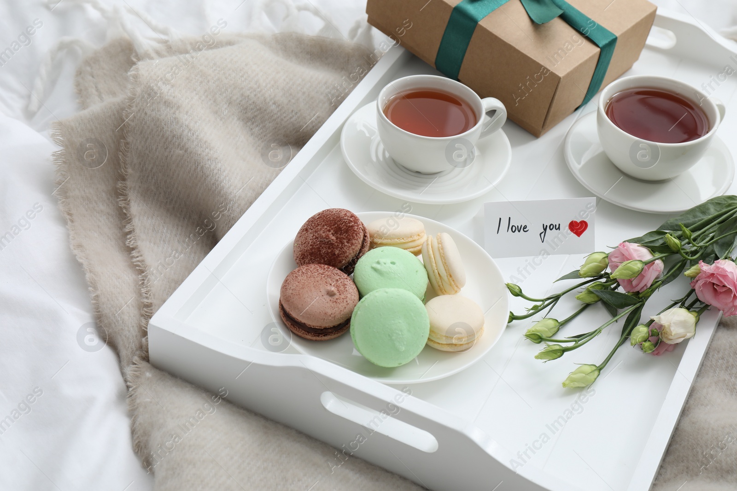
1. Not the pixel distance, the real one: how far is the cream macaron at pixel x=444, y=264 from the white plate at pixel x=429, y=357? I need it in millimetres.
73
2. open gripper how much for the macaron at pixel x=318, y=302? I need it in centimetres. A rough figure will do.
6
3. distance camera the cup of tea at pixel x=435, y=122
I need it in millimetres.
848
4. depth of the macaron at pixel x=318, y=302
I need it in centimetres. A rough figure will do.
70
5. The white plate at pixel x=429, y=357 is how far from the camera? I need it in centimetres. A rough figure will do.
72
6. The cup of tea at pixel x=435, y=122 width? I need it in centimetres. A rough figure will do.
9
